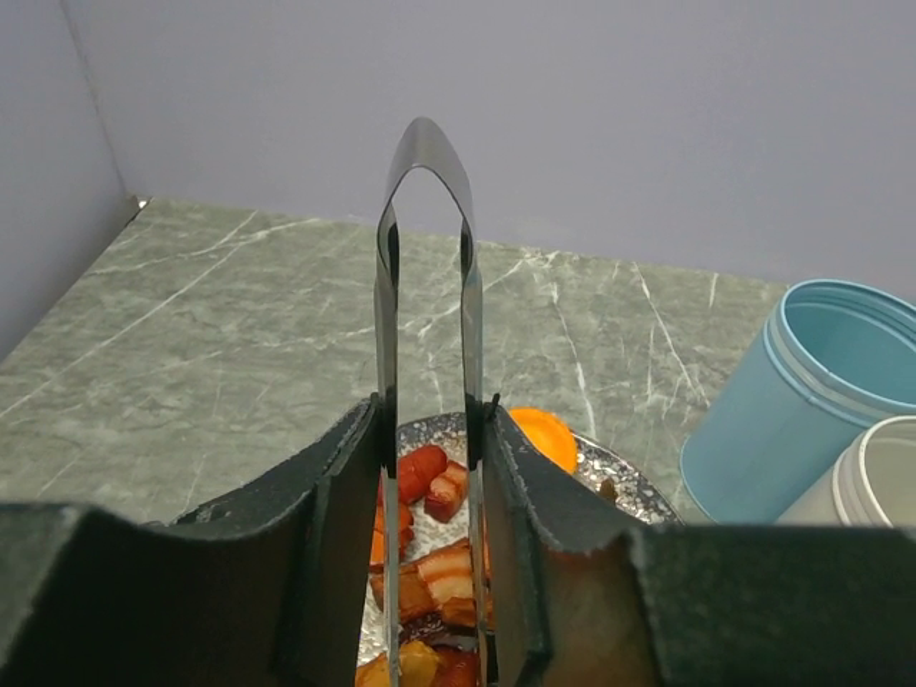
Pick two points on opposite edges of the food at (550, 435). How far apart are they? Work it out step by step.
Real span ≈ 5.4 cm
Edges: (522, 407), (578, 463)
Apparent span = √((578 − 522)² + (463 − 407)²) = 79 px
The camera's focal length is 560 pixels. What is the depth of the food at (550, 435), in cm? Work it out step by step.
Distance from the camera = focal length × real span / apparent span = 560 × 5.4 / 79 = 38.3 cm
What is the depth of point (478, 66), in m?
0.504
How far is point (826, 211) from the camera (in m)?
0.561
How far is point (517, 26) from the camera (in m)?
0.479
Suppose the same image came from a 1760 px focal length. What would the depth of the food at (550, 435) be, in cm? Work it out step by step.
Distance from the camera = focal length × real span / apparent span = 1760 × 5.4 / 79 = 120.3 cm
